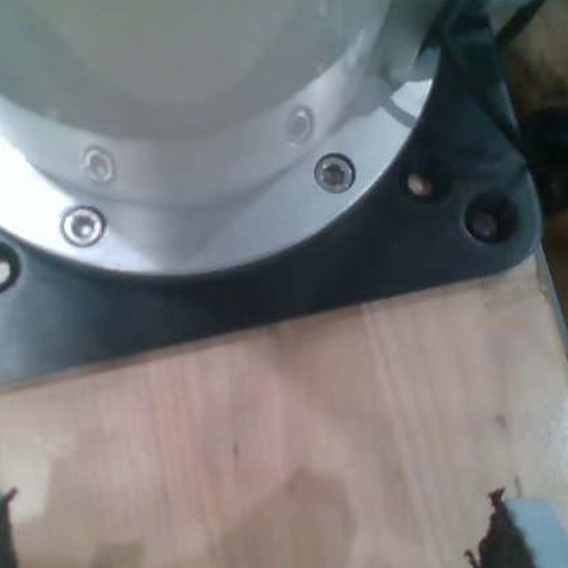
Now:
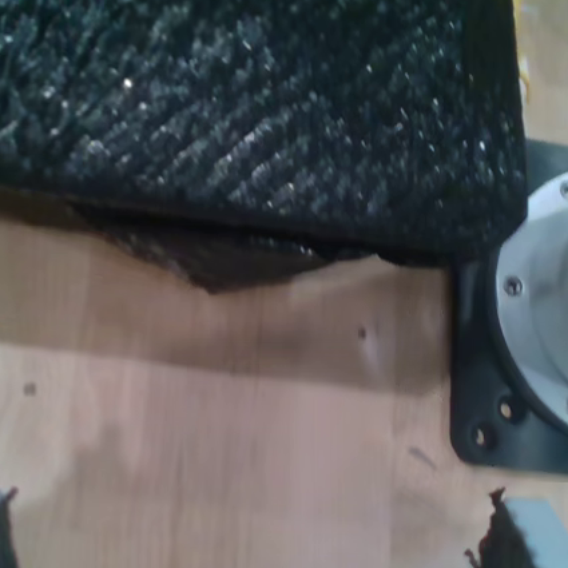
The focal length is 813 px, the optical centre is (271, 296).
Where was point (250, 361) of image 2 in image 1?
out of view
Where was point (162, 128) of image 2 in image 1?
out of view
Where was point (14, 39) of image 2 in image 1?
out of view
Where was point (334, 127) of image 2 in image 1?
out of view
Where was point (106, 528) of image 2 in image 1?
out of view
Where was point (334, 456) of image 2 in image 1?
out of view
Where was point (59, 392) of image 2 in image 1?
out of view
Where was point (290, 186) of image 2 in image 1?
out of view
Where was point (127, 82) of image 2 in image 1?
out of view
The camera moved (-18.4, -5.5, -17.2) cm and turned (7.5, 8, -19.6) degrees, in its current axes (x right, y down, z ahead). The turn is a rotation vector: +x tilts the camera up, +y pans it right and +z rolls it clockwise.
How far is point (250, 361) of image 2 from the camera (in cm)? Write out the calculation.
Same point in image 1: out of view, so can't triangulate
Depth by eye ~ 32.4 cm
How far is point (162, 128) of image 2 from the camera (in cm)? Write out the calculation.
Same point in image 1: out of view, so can't triangulate
Depth by eye ~ 23.1 cm
